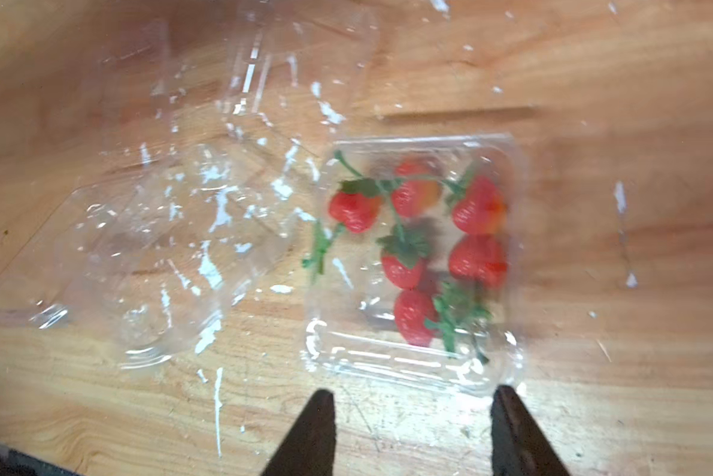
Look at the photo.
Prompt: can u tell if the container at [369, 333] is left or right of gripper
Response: Left, no doubt.

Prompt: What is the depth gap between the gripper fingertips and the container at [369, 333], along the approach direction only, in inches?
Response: Around 3.8 inches to go.

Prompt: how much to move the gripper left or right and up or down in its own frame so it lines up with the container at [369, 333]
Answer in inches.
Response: Move 1.1 inches left and 3.0 inches down.

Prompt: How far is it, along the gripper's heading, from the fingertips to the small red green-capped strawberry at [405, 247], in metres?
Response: About 0.112 metres along the axis.

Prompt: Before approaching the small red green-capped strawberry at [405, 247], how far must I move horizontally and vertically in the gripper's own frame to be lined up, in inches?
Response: Go 0.3 inches left and 1.4 inches down.

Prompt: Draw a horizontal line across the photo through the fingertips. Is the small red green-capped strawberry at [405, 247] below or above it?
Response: The small red green-capped strawberry at [405, 247] appears above the fingertips in the photo.

